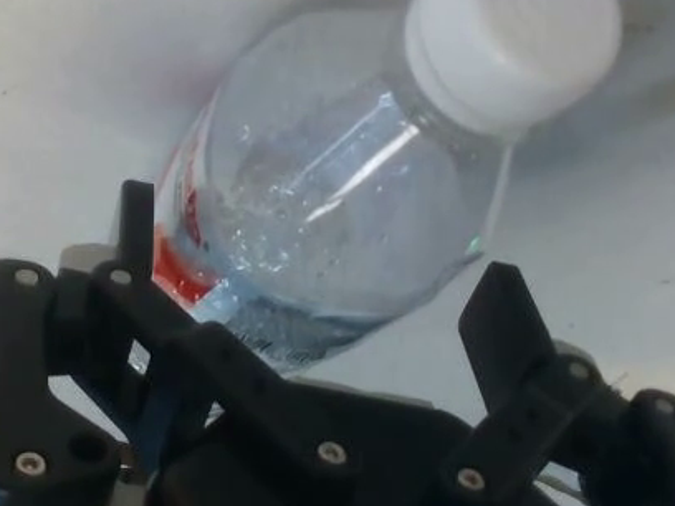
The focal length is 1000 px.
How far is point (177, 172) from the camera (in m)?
0.234
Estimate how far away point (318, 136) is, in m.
0.193
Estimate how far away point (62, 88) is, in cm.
25.9
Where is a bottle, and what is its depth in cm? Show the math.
Position in the image: (341, 179)
Edges: (256, 42), (499, 209)
Size in the image = √((499 − 256)² + (209 − 42)²) = 295 px
Real size ≈ 6.0 cm
Distance from the camera = focal length × real size / size in the image = 1000 × 6.0 / 295 = 20.3 cm
